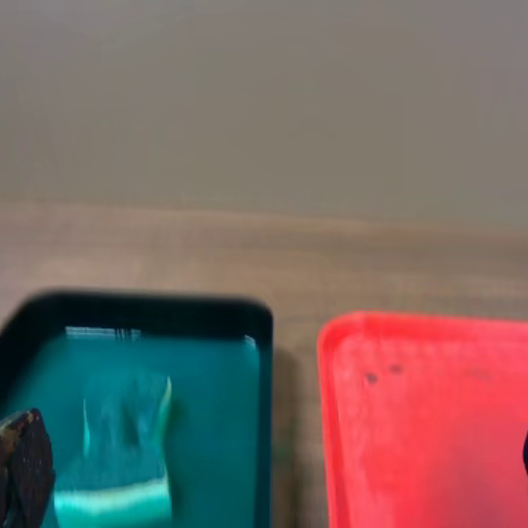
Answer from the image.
Relative to the jaws and in their own frame, the sponge at <126, 439> is 9.2 cm left, 13.5 cm down and 12.8 cm forward.
To line the gripper up with the tray at <216, 383>, it needs to move 5.3 cm left.
Along the tool axis, the tray at <216, 383> sits beyond the tool tip by 20.1 cm.
